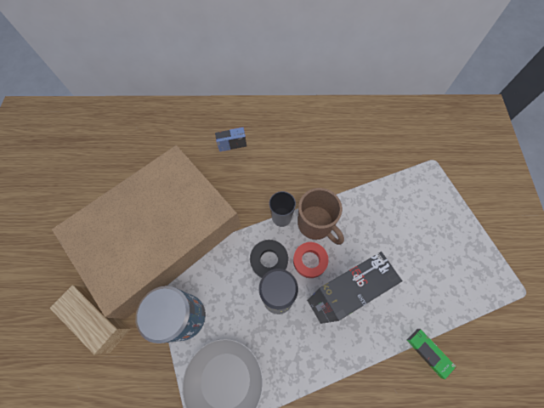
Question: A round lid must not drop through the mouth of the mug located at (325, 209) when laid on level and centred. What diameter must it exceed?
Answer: Approximately 6 centimeters

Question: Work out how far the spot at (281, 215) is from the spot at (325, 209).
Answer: Approximately 11 centimeters

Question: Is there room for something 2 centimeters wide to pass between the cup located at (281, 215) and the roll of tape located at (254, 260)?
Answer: Yes

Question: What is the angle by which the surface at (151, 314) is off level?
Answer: Approximately 0°

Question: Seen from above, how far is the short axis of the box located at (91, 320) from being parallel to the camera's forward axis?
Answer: Approximately 38°

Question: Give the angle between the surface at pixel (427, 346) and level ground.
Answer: Approximately 0°

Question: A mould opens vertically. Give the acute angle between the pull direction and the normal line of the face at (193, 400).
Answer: Approximately 48°

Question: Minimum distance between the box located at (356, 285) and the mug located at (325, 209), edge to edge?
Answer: Approximately 5 centimeters

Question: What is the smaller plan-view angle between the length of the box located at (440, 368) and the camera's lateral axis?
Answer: Approximately 51°

